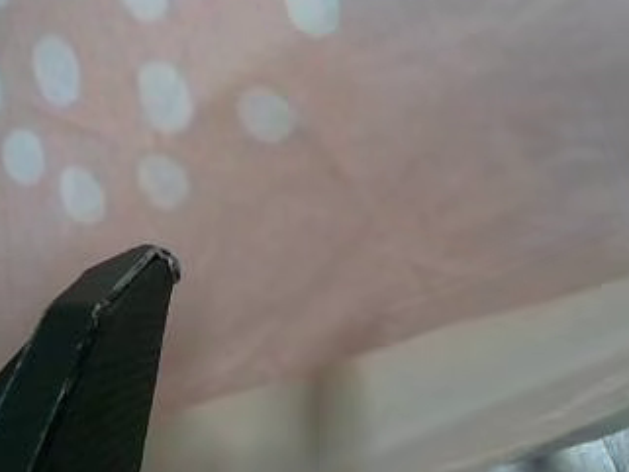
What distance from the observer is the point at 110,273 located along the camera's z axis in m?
0.098

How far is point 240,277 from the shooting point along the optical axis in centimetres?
21.7

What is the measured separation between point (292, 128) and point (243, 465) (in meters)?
0.139

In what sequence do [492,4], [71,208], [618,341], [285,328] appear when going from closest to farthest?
[492,4] < [71,208] < [285,328] < [618,341]

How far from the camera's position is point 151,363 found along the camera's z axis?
105mm

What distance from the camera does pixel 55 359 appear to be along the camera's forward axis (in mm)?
80

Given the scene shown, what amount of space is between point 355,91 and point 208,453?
0.151m

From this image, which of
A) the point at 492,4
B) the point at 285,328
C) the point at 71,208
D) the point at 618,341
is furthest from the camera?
the point at 618,341

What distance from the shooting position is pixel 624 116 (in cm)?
19.8

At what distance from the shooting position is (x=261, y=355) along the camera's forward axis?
24.7 centimetres

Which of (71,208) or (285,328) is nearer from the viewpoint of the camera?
(71,208)

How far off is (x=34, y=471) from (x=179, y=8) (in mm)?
131

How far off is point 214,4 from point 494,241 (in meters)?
0.102

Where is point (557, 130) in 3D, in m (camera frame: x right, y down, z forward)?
(0.061, -0.027, 0.197)

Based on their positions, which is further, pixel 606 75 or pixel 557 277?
pixel 557 277

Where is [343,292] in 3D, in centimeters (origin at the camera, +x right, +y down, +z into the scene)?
(0.8, 1.6, 22.9)

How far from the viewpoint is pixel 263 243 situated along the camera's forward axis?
0.689 feet

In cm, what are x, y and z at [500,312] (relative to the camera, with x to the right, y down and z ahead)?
(6.2, 2.5, 26.4)

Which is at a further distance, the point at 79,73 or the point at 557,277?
the point at 557,277

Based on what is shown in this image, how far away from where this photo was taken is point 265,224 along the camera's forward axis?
205 millimetres

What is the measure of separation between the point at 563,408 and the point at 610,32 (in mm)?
151

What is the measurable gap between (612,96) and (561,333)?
10.3 cm

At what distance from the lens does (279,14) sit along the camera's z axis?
0.177 metres
